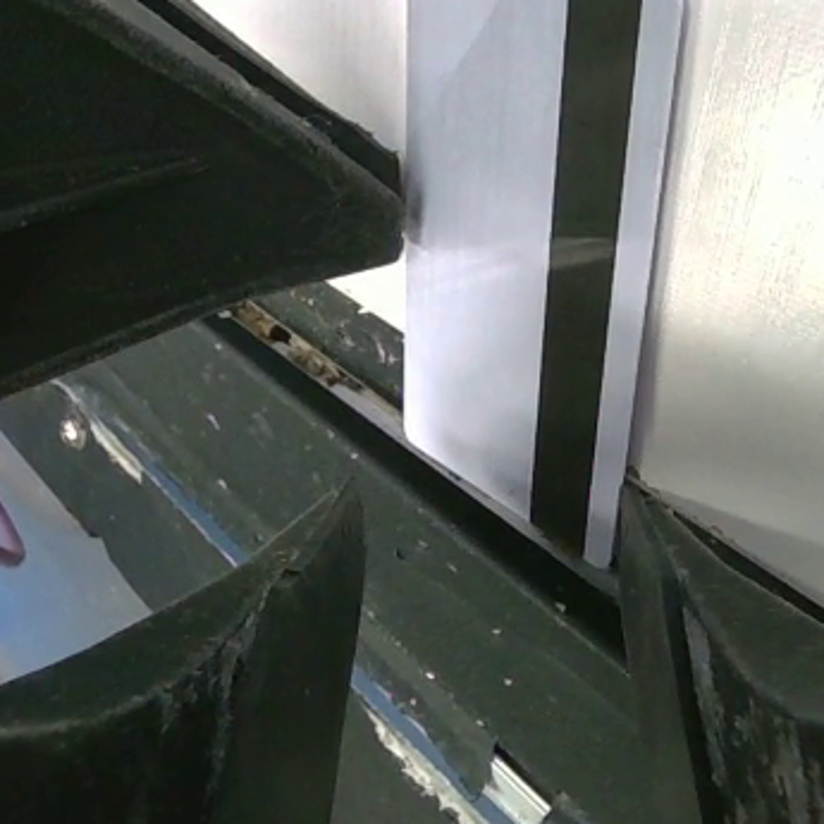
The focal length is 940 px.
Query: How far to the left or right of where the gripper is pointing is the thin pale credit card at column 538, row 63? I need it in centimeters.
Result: Right: 0.8cm.
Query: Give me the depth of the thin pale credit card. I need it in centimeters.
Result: 13.1cm.
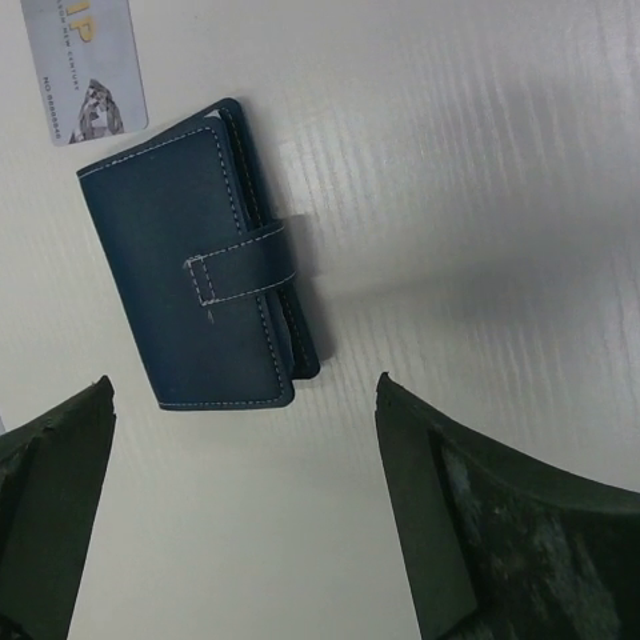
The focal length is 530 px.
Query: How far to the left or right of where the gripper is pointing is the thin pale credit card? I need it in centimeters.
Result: Left: 6.6cm.
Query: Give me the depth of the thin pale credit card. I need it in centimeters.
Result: 20.6cm.
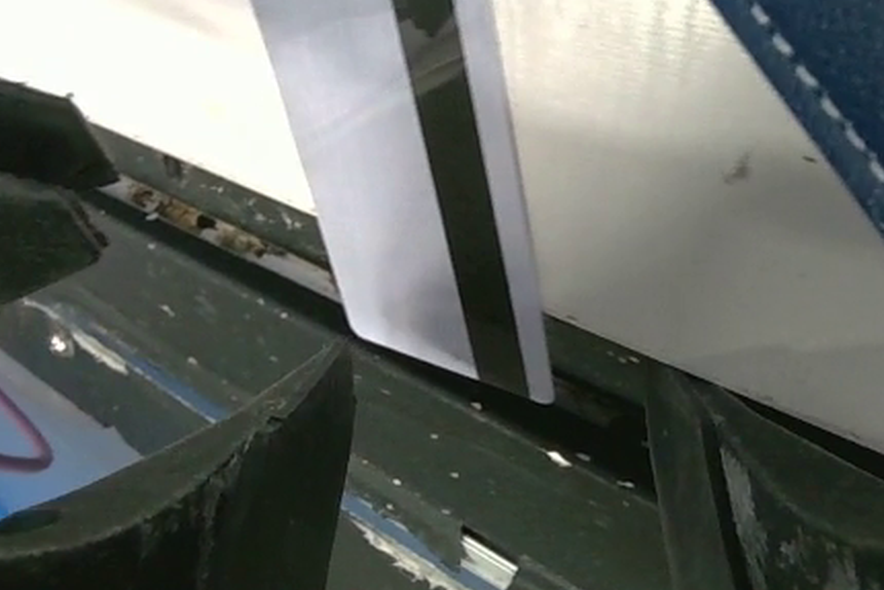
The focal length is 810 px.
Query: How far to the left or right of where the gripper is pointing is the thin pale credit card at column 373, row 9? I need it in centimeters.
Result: Left: 1.8cm.
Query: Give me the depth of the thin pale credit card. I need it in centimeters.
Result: 12.4cm.
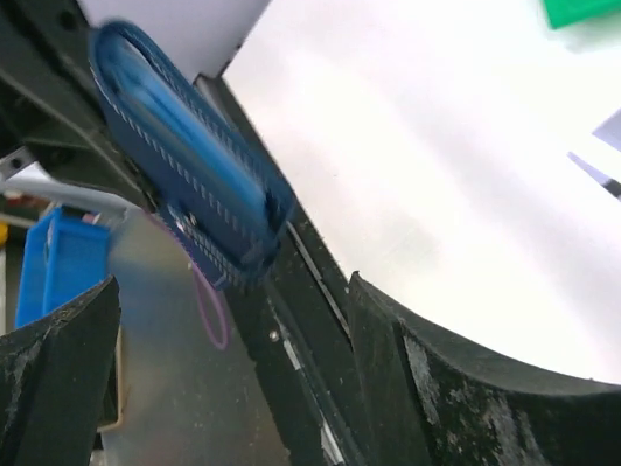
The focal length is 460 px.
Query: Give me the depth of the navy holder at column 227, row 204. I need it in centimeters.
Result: 11.6cm.
